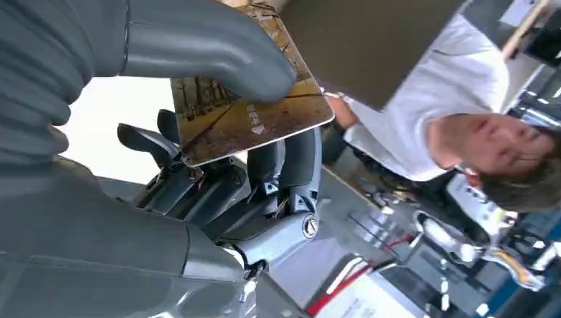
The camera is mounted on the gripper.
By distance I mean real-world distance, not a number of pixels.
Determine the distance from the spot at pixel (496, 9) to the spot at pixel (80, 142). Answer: Best guess: 316.5 centimeters.
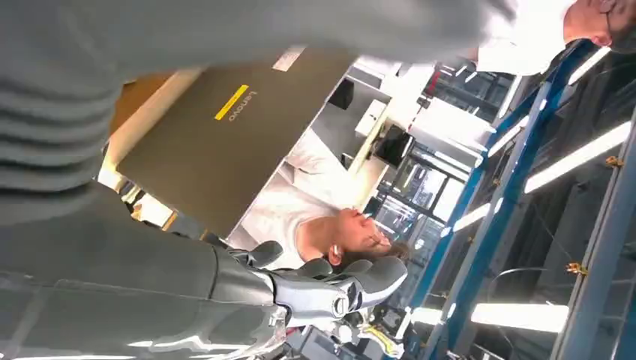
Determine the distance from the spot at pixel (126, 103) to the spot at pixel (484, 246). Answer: Best guess: 455.8 centimeters.
